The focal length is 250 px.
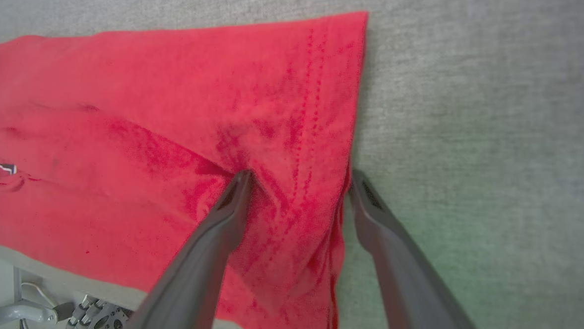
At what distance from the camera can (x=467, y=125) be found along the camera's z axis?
82mm

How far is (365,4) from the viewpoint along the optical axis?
8.9 cm

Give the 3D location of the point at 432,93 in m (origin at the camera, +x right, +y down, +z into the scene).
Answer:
(0.050, -0.025, 0.084)

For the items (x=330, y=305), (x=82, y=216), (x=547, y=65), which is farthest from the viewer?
(x=82, y=216)

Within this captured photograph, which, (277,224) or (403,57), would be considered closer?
(403,57)

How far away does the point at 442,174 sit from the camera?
8.6cm

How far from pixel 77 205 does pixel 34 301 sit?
3.337 feet

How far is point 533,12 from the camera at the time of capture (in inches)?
2.86

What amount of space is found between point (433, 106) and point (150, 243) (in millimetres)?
157

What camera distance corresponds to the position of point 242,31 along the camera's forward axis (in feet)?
0.33

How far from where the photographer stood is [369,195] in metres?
0.09

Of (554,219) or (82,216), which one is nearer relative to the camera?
(554,219)

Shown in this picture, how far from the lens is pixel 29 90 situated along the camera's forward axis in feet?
0.47

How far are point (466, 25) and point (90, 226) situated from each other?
225 millimetres

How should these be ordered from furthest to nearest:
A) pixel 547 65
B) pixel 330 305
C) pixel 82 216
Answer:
1. pixel 82 216
2. pixel 330 305
3. pixel 547 65

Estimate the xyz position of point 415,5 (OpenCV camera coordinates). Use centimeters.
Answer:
(4.4, -5.7, 8.4)

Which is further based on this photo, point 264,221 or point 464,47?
point 264,221

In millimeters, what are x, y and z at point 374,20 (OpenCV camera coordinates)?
(31, -54, 88)

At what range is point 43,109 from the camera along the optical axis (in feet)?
0.50

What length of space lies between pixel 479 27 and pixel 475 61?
0.038 feet

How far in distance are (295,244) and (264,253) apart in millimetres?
17

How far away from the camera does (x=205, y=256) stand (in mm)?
70
